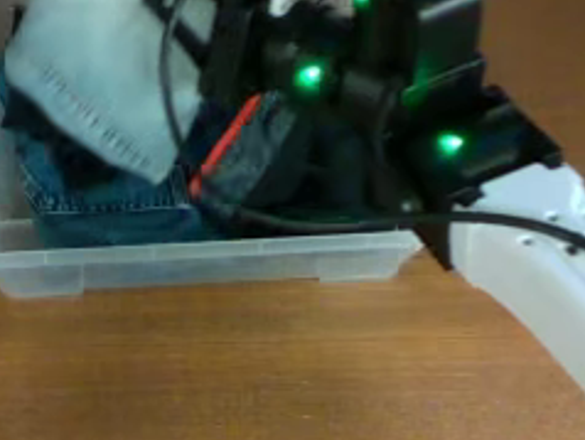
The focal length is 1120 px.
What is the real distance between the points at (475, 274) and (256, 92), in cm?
18.5
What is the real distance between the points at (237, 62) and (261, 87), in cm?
4.5
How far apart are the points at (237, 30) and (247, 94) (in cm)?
4.7
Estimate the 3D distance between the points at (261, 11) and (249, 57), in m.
0.028
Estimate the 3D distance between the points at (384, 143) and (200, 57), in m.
0.147
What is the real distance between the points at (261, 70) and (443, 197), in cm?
15.6
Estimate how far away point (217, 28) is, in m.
0.693
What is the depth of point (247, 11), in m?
0.636
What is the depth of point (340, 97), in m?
0.658
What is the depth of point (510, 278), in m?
0.546
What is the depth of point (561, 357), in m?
0.530
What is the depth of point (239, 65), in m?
0.650
